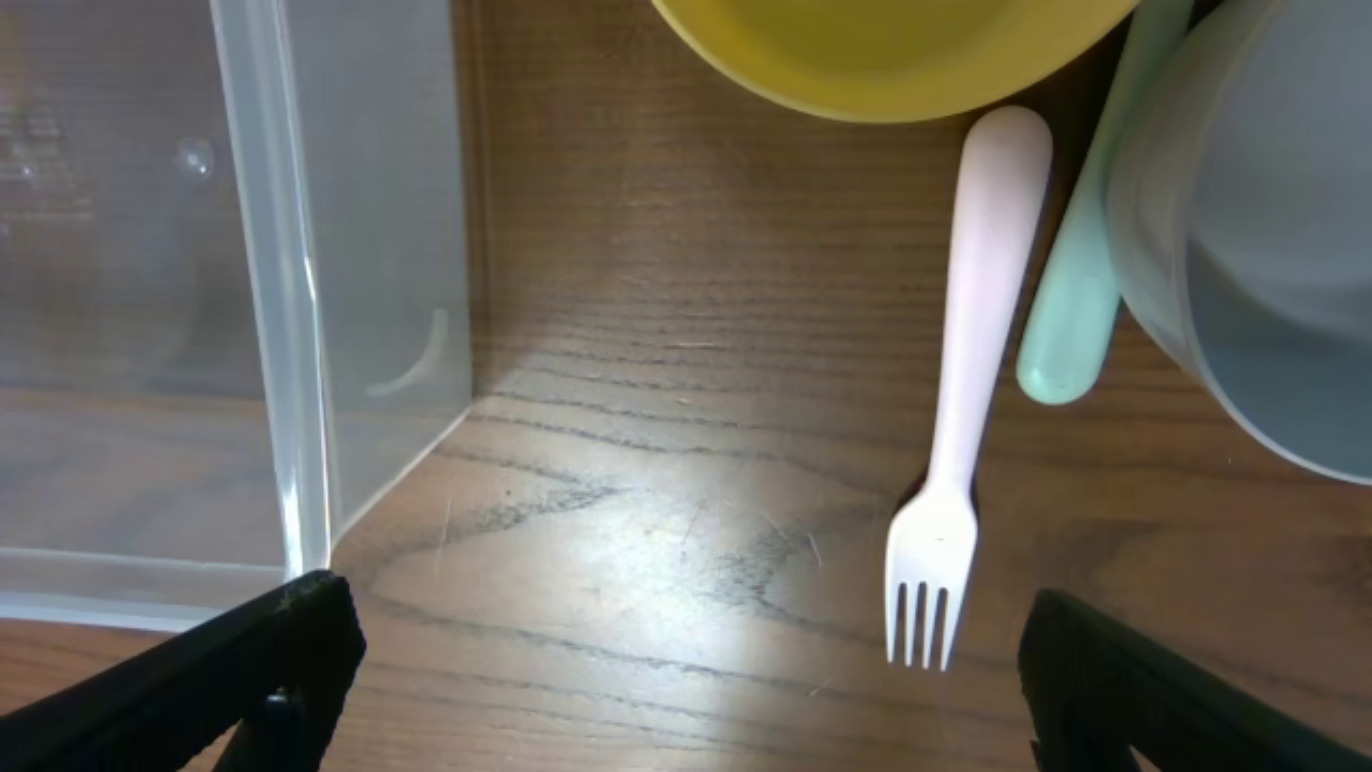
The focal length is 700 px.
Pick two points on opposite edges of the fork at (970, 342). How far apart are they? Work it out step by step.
Real size ≈ 16.6 cm
Edges: (908, 663), (1016, 107)
Size in pixels = √((1016 - 908)² + (663 - 107)²) = 566 px
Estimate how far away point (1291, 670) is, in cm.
20.7
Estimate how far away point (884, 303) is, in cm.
19.6
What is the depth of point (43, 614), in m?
0.272
